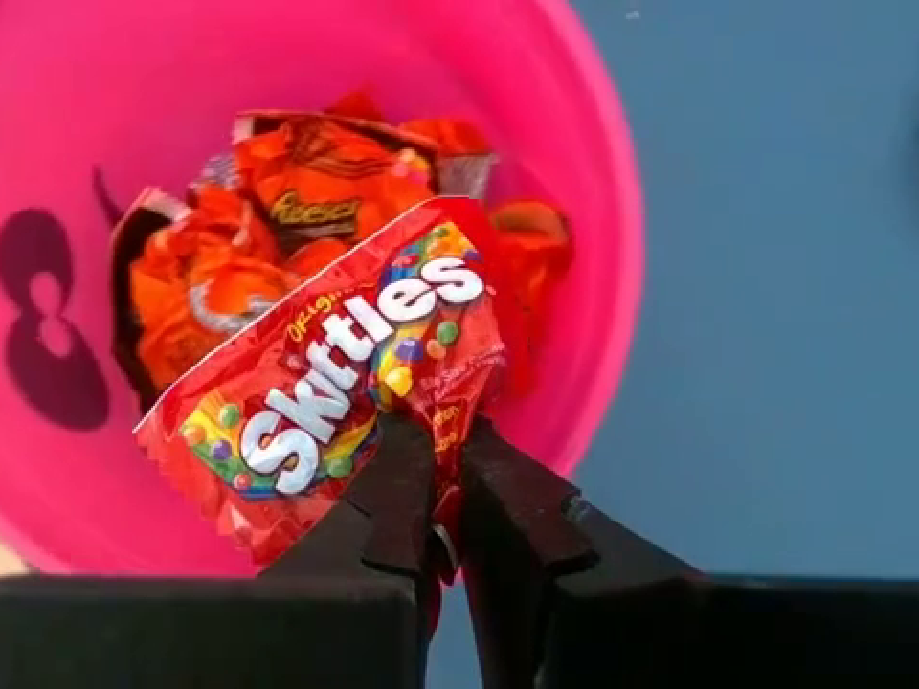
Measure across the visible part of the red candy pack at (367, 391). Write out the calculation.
Physical span ≈ 6.5 cm
Endpoints: (205, 514), (503, 289)
Span in the image = √((503 - 205)² + (514 - 289)²) = 373 px
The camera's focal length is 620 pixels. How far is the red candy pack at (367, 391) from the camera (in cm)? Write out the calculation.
Depth = focal length · physical span / span in the image = 620 · 6.5 / 373 = 10.8 cm
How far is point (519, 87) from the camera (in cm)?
13.3
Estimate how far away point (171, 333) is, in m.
0.157
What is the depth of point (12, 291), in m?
0.147
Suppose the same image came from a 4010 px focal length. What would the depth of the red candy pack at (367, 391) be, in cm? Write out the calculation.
Depth = focal length · physical span / span in the image = 4010 · 6.5 / 373 = 69.9 cm
